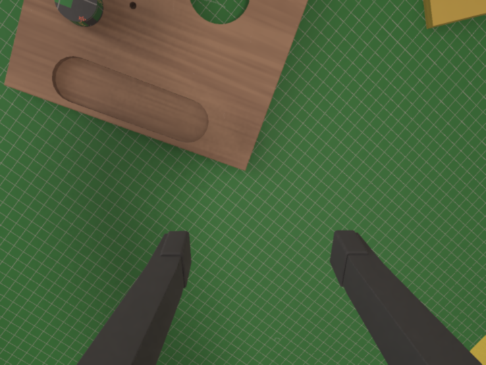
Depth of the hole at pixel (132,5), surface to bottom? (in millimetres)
7
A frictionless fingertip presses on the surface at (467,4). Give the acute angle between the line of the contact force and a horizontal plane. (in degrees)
90
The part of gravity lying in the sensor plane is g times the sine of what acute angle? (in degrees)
11
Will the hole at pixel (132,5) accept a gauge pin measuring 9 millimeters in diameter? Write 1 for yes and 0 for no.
0
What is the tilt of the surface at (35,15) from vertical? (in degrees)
90
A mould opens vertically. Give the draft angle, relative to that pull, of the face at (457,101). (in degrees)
90
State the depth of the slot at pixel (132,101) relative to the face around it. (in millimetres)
5
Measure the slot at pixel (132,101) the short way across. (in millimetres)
36
